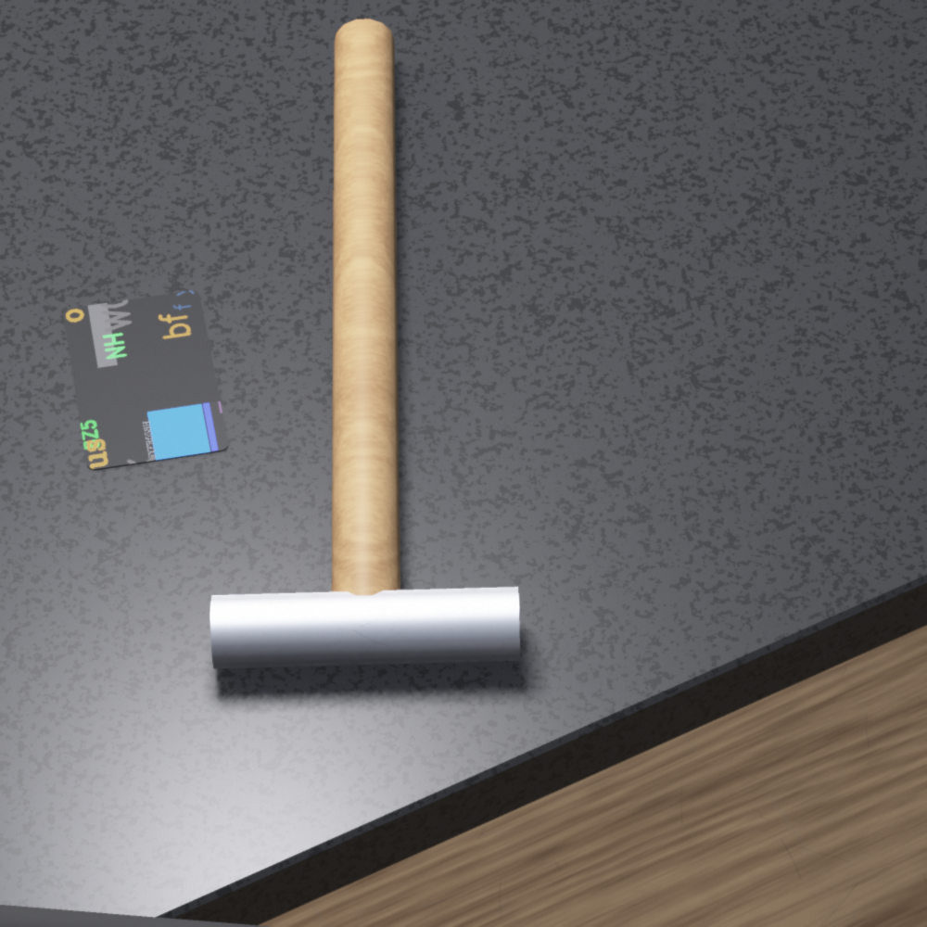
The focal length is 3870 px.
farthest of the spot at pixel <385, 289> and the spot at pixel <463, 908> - the spot at pixel <463, 908>
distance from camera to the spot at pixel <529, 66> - 1.61 meters
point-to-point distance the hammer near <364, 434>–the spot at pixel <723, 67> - 0.27 meters
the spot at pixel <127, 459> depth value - 1.46 meters
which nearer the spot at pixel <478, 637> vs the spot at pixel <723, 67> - the spot at pixel <478, 637>
